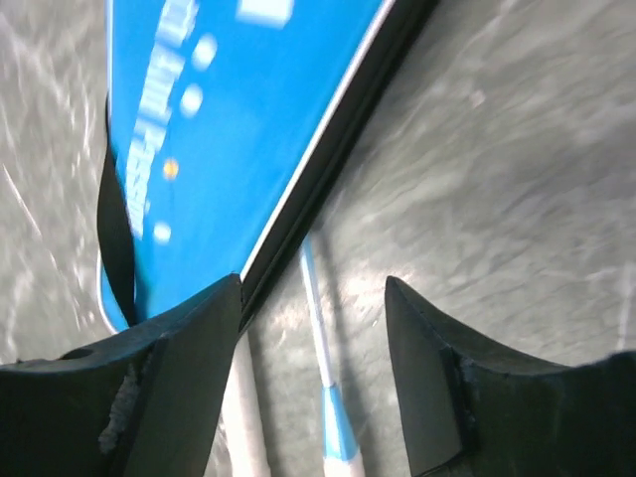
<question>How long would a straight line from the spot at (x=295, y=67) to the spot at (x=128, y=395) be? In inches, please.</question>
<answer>approx. 6.0 inches</answer>
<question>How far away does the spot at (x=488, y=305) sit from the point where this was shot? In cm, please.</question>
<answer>approx. 21.5 centimeters</answer>
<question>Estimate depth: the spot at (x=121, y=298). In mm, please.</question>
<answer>approx. 242 millimeters</answer>
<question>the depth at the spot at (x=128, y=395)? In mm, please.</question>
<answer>approx. 68 millimeters</answer>
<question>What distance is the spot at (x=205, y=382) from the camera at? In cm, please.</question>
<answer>approx. 10.8 centimeters</answer>
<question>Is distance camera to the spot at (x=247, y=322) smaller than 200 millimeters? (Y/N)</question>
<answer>N</answer>
